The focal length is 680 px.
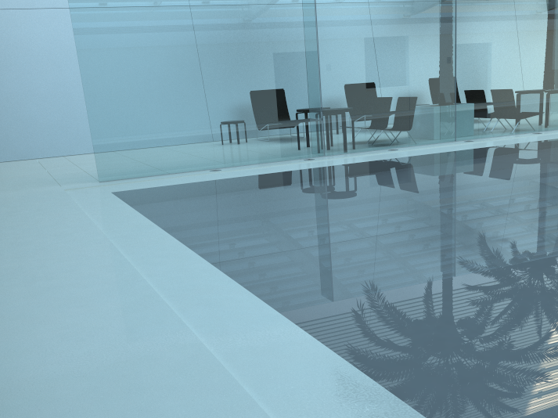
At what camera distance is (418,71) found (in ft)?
42.8

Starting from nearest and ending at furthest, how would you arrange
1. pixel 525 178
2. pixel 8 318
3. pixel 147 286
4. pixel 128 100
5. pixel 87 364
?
pixel 87 364 < pixel 8 318 < pixel 147 286 < pixel 525 178 < pixel 128 100

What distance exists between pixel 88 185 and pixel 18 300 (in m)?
6.22

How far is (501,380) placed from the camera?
117 inches

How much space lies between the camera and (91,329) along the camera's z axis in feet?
13.3

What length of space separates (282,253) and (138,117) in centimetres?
621

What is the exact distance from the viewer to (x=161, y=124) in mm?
11418

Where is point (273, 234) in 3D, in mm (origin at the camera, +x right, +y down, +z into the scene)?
(-51, 244, 6526)

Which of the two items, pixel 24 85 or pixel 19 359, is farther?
pixel 24 85

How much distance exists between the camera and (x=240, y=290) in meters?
4.74

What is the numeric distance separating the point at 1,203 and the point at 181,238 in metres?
4.03

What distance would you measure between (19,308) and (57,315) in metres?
0.39

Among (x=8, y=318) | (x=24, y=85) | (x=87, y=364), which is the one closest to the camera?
(x=87, y=364)

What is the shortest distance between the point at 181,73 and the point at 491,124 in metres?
6.24

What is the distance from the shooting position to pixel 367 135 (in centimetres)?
1281

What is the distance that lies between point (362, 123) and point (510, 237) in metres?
7.30

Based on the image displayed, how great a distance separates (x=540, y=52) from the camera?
1401 centimetres

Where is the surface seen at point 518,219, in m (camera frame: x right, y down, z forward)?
(2.24, 0.09, 6.34)

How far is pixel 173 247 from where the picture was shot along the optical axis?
625 centimetres

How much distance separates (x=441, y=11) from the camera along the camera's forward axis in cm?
1305

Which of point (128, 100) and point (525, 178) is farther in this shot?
point (128, 100)

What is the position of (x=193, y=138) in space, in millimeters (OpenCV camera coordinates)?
(-1382, -1123, 11638)

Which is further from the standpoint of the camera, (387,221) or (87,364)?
(387,221)
